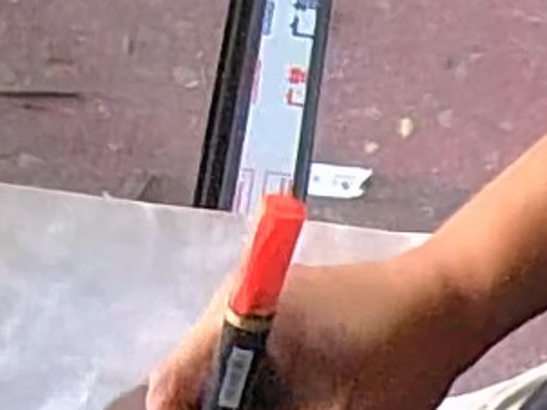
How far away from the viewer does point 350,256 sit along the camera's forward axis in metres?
0.455

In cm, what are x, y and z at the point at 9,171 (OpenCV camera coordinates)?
(-37.5, -4.8, 152.2)

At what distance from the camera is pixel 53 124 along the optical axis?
154.1cm

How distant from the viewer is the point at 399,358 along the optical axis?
1.211 feet

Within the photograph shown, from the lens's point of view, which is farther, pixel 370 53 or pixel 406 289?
pixel 370 53

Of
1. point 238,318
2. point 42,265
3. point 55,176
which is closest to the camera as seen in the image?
point 238,318

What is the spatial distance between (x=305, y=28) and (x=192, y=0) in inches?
45.09

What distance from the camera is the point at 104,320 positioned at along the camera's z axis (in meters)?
0.447

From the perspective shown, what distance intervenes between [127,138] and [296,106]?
1062 mm

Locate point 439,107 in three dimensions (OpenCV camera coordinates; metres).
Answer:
(0.250, -0.146, 1.564)

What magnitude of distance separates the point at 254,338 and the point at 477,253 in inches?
3.57

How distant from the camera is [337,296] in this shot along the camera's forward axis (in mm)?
375

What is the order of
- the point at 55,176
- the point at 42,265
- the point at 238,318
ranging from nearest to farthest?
the point at 238,318 → the point at 42,265 → the point at 55,176

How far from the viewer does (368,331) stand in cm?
36.9

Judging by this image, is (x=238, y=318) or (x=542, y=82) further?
(x=542, y=82)

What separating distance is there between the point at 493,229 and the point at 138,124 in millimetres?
1208

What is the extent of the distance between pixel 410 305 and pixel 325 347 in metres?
0.035

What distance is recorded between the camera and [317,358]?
36.3 cm

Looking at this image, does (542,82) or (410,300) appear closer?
(410,300)

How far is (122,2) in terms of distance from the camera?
5.364 ft

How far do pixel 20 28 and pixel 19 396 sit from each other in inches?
49.43

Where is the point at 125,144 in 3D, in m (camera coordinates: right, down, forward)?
(-0.214, -0.088, 1.538)

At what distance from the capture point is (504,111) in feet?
5.133
